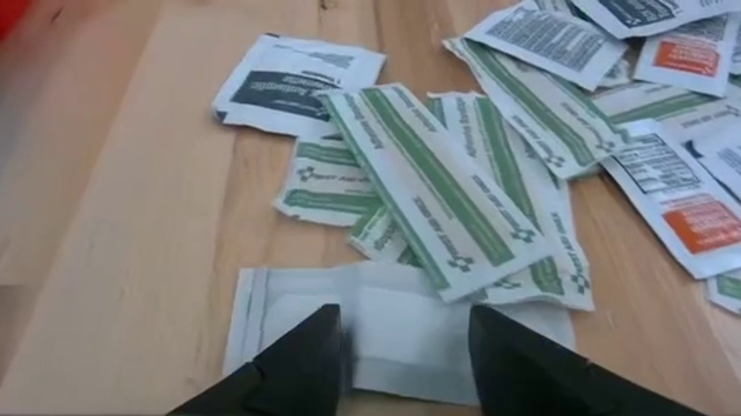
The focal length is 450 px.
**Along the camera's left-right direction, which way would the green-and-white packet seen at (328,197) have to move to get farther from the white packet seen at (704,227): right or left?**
Left

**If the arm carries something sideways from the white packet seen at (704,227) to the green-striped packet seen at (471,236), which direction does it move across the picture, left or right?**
Left

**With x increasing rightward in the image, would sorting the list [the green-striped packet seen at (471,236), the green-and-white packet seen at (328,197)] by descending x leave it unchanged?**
Yes

